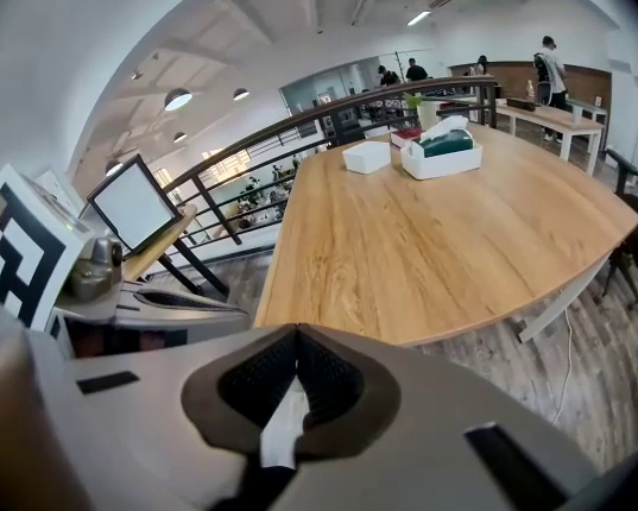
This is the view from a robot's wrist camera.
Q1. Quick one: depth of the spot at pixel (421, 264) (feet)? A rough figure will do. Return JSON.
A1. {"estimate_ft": 1}

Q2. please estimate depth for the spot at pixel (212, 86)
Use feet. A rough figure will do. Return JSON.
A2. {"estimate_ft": 11}

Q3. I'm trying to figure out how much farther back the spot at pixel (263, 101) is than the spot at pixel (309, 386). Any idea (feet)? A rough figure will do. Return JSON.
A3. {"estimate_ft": 14}

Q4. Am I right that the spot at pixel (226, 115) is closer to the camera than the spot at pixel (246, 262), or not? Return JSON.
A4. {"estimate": false}

